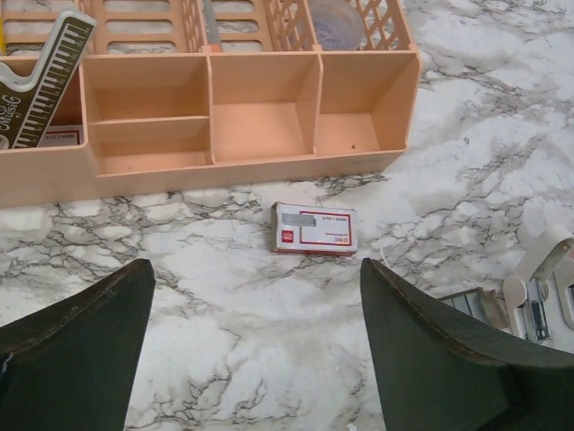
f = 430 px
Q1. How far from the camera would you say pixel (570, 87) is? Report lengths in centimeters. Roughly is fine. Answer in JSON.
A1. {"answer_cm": 50}

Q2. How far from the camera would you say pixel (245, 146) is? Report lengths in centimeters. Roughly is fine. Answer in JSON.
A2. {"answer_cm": 35}

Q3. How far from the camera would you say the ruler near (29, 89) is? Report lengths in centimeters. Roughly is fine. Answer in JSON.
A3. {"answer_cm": 25}

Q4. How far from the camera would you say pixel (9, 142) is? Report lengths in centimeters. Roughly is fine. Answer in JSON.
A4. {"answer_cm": 27}

